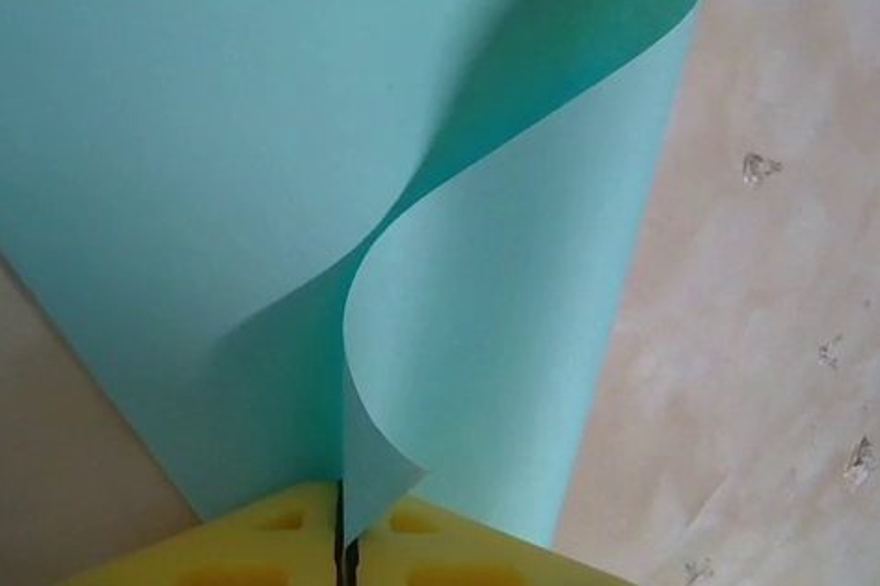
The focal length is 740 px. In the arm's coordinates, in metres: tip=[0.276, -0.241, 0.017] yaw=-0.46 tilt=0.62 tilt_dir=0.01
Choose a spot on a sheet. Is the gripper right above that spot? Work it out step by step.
Sheet: at (134, 80)
Going straight down, the gripper lands at: (334, 508)
Gap right in the picture ≈ -0.025 m
Gap up in the picture ≈ 0.055 m
Picture right, in the arm's axes = (cos(yaw), sin(yaw)) = (cos(-0.46), sin(-0.46)) = (0.896, -0.444)
Picture up, in the arm's axes = (-sin(yaw), cos(yaw)) = (0.444, 0.896)
Move = gap right × picture right + gap up × picture up = -0.025 × (0.896, -0.444) + 0.055 × (0.444, 0.896) = (0.002, 0.060) m
Target = tip + move = (0.276, -0.241) + (0.002, 0.060) = (0.278, -0.181) m
Distance to move = √(0.002² + 0.060²) = 0.060 m
Lined up (within 0.02 m)? 0.060 ≥ 0.02, so no
